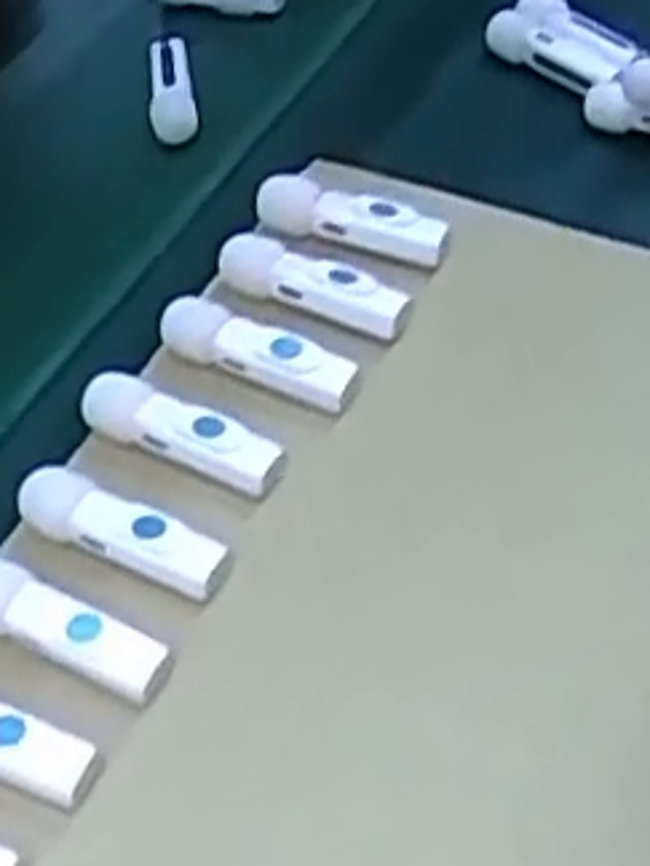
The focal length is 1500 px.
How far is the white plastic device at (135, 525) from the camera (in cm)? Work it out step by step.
Edges: (20, 487), (218, 578)
True size ≈ 6.2 cm
Size in pixels = √((218 - 20)² + (578 - 487)²) = 218 px
Distance = focal length × true size / size in pixels = 1500 × 6.2 / 218 = 42.7 cm
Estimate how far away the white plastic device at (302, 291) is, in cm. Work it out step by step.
Edges: (220, 251), (404, 316)
True size ≈ 6.3 cm
Size in pixels = √((404 - 220)² + (316 - 251)²) = 195 px
Distance = focal length × true size / size in pixels = 1500 × 6.3 / 195 = 48.5 cm
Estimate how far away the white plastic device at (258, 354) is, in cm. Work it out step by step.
Edges: (161, 316), (352, 391)
True size ≈ 6.4 cm
Size in pixels = √((352 - 161)² + (391 - 316)²) = 205 px
Distance = focal length × true size / size in pixels = 1500 × 6.4 / 205 = 46.8 cm
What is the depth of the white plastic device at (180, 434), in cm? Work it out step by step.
Edges: (83, 390), (275, 472)
True size ≈ 6.2 cm
Size in pixels = √((275 - 83)² + (472 - 390)²) = 209 px
Distance = focal length × true size / size in pixels = 1500 × 6.2 / 209 = 44.5 cm
